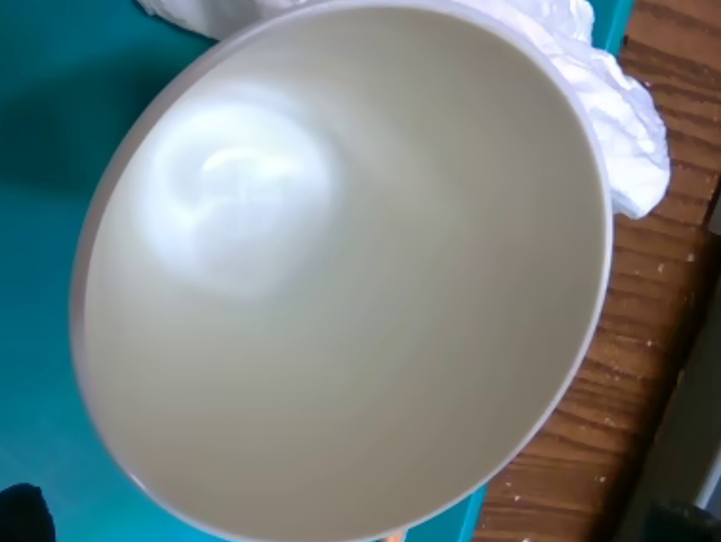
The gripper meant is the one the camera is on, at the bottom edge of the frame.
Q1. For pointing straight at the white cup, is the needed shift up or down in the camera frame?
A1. up

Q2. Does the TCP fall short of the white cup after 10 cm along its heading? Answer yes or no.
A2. no

